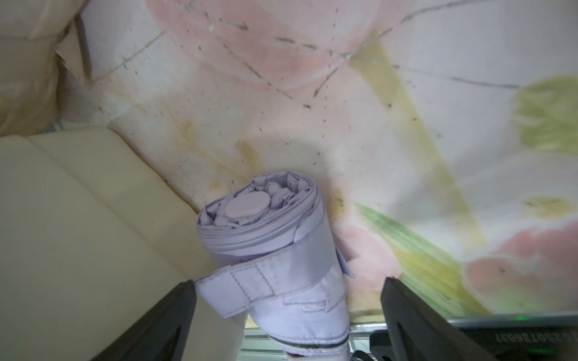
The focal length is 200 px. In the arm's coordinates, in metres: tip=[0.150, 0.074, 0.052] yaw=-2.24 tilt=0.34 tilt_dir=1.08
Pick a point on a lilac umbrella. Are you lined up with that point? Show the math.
Lilac umbrella: at (275, 250)
Where the gripper would land: (291, 281)
Offset right in the image ≈ -0.008 m
Offset up in the image ≈ 0.017 m
Image right, in the arm's axes = (cos(yaw), sin(yaw)) = (cos(-2.24), sin(-2.24)) = (-0.620, -0.784)
Image up, in the arm's axes = (-sin(yaw), cos(yaw)) = (0.784, -0.620)
Move = offset right * image right + offset up * image up = -0.008 * (-0.620, -0.784) + 0.017 * (0.784, -0.620) = (0.018, -0.004) m
New position = tip + move = (0.150, 0.074) + (0.018, -0.004) = (0.168, 0.070) m
Distance to move = sqrt(0.018^2 + (-0.004)^2) = 0.018 m
Lined up (within 0.02 m)? 0.018 < 0.02, so yes
